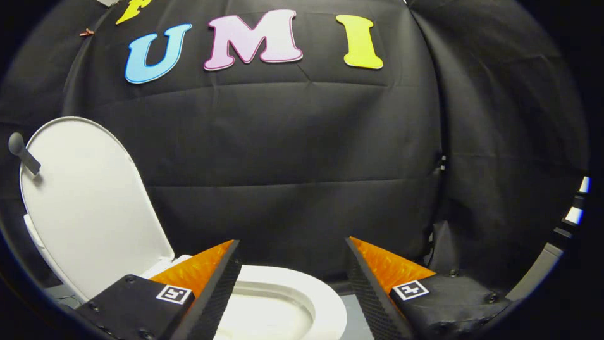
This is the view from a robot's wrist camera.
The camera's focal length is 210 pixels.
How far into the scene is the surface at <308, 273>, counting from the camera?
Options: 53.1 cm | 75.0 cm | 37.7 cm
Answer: 75.0 cm
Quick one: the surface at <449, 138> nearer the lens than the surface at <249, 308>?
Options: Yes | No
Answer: No
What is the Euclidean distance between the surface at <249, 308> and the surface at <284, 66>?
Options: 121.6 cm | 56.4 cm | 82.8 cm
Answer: 82.8 cm
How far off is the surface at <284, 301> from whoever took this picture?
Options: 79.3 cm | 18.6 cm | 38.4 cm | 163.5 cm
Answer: 38.4 cm
